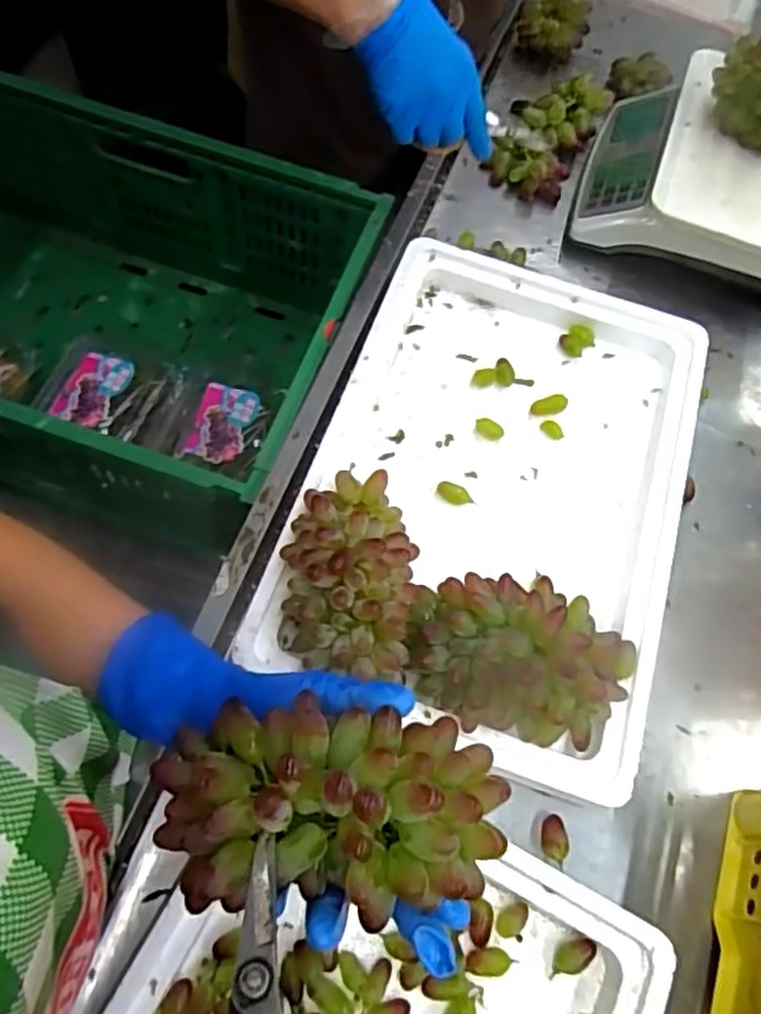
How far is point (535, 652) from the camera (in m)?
0.456
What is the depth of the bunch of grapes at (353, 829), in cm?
27.8
